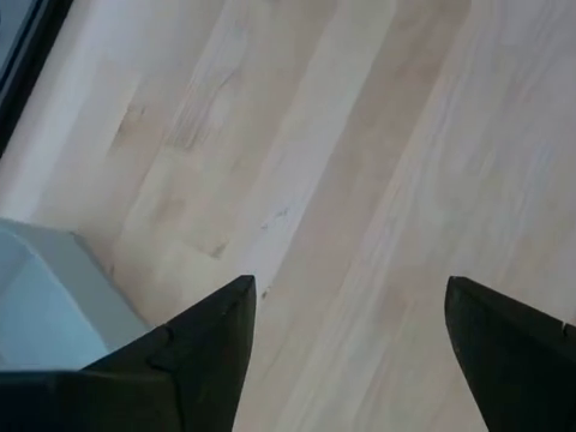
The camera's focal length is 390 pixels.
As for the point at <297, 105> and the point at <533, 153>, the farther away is the point at <297, 105>.
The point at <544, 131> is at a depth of twenty-four centimetres.
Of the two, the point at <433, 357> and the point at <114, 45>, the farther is the point at <114, 45>.
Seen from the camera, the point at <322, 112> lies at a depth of twenty-nine centimetres.
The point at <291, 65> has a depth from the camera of thirty centimetres.
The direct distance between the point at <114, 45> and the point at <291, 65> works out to seventeen centimetres.
